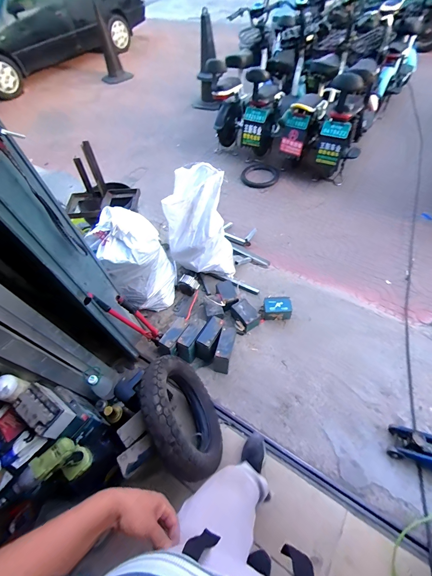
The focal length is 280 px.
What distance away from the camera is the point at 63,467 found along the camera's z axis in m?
0.865

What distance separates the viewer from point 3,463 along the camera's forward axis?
784 millimetres

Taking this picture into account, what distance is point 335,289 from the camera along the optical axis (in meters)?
1.794

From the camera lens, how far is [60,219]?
843 millimetres

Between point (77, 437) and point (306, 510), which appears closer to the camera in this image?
point (77, 437)

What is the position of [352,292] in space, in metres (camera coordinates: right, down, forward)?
(0.874, 0.026, 1.776)

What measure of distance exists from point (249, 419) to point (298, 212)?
165.2 cm

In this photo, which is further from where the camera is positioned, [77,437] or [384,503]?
[384,503]

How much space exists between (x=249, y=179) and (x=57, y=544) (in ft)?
8.477

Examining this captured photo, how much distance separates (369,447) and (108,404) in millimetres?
1148

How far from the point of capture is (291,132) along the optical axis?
2.215m

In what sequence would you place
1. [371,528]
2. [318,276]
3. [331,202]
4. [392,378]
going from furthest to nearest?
[331,202], [318,276], [392,378], [371,528]

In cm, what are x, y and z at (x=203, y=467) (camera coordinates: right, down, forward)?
(-4.0, 56.4, 87.2)

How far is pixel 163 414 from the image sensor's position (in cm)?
89.4

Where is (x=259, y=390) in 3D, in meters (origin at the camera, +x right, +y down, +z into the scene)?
(0.218, 0.508, 1.375)

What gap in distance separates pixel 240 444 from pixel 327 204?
1.932 m

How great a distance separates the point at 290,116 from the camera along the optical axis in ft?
7.277

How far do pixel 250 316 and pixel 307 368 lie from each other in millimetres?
400

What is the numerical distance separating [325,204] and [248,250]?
2.772 feet

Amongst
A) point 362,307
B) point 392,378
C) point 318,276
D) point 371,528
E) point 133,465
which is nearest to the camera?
point 133,465

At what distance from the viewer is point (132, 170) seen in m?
2.658

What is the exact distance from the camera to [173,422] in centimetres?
89.9

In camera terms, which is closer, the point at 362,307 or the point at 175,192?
the point at 175,192
